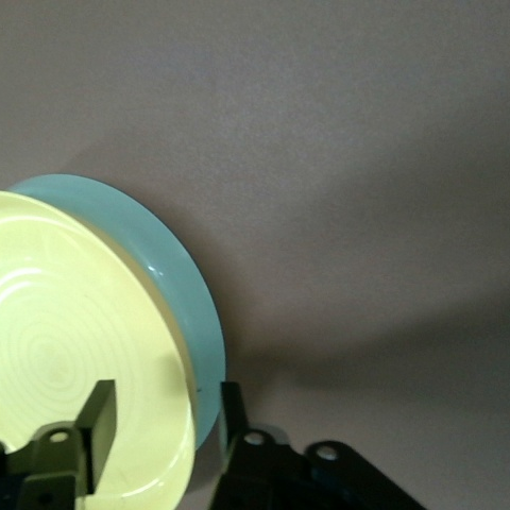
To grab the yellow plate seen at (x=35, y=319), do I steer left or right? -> left
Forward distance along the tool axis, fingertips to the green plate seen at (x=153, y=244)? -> approximately 0.036 m
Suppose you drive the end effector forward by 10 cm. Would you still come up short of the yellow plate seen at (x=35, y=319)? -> nope
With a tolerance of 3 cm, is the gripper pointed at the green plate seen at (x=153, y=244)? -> nope
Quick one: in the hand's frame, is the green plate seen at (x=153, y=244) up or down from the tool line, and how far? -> up 0.061 m
